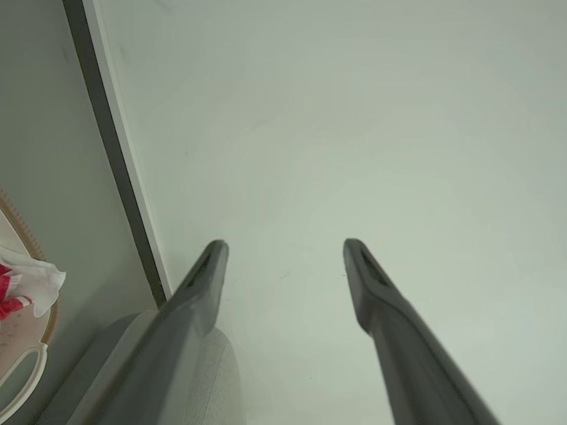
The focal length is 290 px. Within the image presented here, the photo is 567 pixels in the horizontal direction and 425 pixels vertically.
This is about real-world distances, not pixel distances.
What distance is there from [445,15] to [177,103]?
1.710ft

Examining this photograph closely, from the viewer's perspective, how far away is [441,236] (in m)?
0.712

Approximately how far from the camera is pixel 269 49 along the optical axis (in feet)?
1.775

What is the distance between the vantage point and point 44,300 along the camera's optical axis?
37.4 centimetres

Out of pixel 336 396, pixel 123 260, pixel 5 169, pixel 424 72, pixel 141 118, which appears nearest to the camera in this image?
pixel 5 169

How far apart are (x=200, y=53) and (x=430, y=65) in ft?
1.405

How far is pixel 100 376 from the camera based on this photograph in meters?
0.510

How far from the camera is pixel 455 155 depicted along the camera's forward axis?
609 millimetres

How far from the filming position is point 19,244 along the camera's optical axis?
33.7cm

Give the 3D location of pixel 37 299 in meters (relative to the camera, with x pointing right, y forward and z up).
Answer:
(-0.337, 0.371, -0.119)

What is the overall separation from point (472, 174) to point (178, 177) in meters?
0.669

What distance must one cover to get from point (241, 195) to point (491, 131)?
54.7 centimetres

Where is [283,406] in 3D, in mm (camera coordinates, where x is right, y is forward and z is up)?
(2, 1226, -862)

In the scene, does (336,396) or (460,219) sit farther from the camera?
(336,396)

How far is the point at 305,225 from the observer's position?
73.3 centimetres

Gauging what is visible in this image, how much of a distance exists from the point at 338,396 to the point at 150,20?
1.356m

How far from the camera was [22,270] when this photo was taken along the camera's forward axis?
1.149 ft

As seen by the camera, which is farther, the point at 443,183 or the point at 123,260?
the point at 123,260

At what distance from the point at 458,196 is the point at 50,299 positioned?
0.785m

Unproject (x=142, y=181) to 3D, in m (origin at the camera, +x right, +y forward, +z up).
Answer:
(-0.354, 0.714, 0.078)

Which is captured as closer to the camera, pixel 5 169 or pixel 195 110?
pixel 5 169

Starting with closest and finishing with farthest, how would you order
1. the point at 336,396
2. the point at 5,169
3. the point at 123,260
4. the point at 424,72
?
the point at 5,169
the point at 424,72
the point at 123,260
the point at 336,396

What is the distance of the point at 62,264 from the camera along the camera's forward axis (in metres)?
0.565
